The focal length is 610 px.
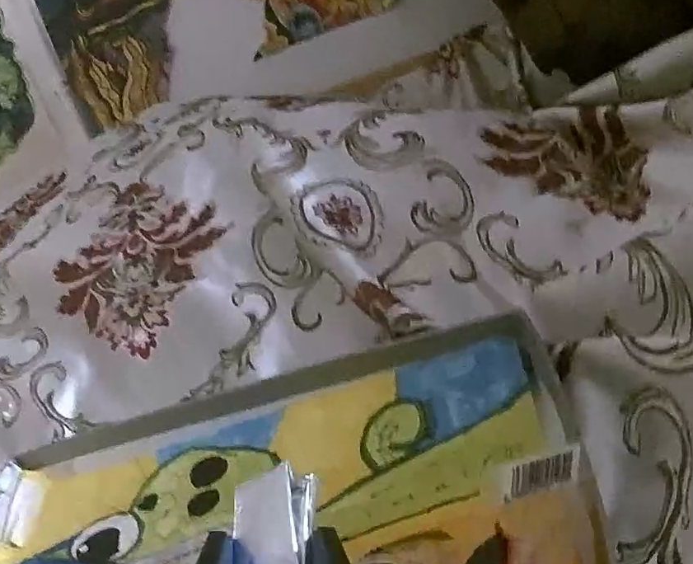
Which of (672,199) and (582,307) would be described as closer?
(582,307)

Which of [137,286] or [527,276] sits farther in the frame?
[137,286]

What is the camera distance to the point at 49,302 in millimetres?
496

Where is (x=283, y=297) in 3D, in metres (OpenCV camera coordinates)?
(-0.043, 0.010, 0.422)

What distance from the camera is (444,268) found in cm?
37.6

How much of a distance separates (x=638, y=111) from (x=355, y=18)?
583 millimetres

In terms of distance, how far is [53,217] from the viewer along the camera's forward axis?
23.33 inches

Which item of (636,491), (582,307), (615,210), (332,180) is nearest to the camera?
(636,491)

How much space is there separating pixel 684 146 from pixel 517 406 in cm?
22.4

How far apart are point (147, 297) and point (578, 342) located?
12.35 inches

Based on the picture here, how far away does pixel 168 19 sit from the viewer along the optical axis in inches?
34.48

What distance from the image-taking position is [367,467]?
0.930 feet

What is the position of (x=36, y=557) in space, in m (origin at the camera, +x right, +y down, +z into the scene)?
(-0.188, 0.164, 0.310)

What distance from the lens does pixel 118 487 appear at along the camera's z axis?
0.34m

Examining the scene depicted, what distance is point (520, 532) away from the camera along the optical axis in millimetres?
178

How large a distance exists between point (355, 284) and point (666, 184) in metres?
0.22

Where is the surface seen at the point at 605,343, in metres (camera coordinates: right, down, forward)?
(0.115, 0.023, 0.254)

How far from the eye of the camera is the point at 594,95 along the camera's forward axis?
48.5 centimetres

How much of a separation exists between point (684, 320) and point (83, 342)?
419 mm

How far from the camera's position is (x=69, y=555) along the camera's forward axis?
30.2 cm

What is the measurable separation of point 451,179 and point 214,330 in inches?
7.80

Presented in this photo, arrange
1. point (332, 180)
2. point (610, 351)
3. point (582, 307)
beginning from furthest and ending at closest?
1. point (332, 180)
2. point (582, 307)
3. point (610, 351)

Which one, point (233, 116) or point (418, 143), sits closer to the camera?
point (418, 143)
